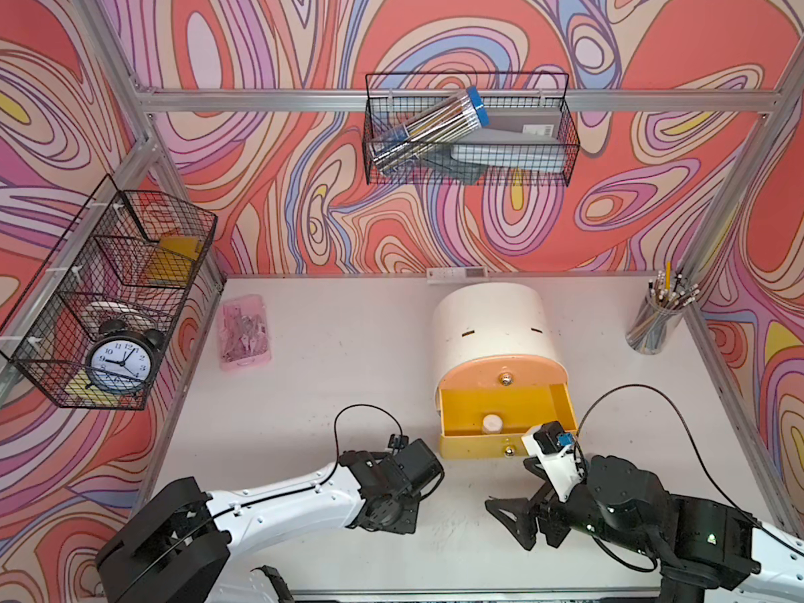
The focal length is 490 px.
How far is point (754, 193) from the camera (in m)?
1.01
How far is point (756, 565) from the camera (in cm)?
48.6
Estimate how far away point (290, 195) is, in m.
1.09
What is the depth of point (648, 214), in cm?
113.6
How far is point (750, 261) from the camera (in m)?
1.03
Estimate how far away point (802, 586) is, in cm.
46.8
